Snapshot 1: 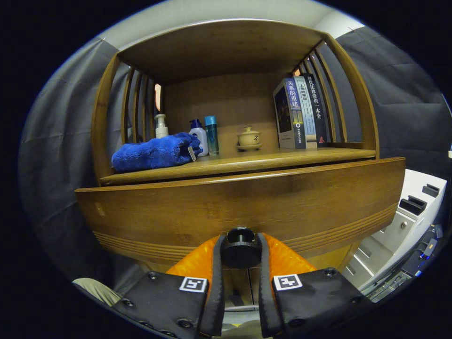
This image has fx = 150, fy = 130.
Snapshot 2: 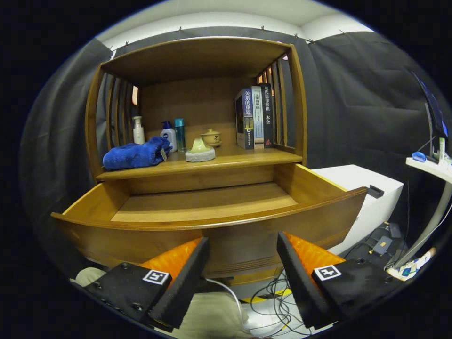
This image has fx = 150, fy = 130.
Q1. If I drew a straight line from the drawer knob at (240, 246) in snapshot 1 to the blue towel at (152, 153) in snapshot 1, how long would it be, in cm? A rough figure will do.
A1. 24 cm

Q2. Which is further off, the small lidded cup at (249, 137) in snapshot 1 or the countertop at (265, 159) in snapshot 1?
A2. The small lidded cup lies farther out.

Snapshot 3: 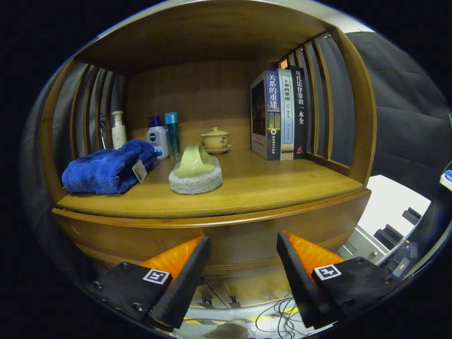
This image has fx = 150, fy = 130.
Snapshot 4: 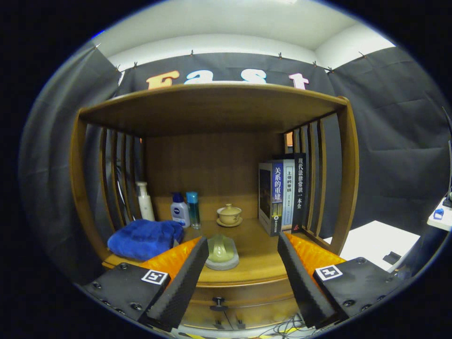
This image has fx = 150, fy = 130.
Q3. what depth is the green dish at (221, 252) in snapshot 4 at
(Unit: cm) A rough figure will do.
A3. Its depth is about 28 cm.

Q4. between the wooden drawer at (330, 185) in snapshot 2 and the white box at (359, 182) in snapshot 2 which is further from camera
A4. I'd go with the white box.

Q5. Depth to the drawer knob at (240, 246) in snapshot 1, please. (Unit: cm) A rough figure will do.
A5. Maybe 11 cm.

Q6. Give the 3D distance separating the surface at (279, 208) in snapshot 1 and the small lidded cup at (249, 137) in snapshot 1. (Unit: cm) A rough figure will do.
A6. About 37 cm, straight-line.

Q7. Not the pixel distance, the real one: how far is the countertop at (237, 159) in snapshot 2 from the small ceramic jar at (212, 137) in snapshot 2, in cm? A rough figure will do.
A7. Straight line: 26 cm.

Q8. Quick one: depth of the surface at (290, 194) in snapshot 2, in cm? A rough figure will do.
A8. 39 cm or so.

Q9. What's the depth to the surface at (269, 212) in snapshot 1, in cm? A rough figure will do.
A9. Roughly 14 cm.

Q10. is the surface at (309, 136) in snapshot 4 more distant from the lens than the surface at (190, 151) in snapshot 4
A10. no

